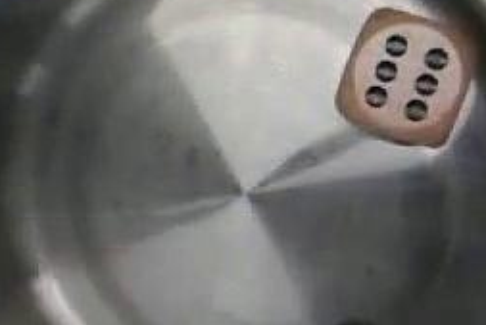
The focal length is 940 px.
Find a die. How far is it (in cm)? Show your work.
Position in the image: (408, 75)
Opposite edges: (384, 137), (429, 19)
Apparent size = √((429 − 384)² + (137 − 19)²) = 126 px
Actual size ≈ 3.0 cm
Distance from the camera = focal length × actual size / apparent size = 940 × 3.0 / 126 = 22.4 cm
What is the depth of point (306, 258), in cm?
27.1
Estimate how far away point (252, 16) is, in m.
0.269
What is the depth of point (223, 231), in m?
0.279
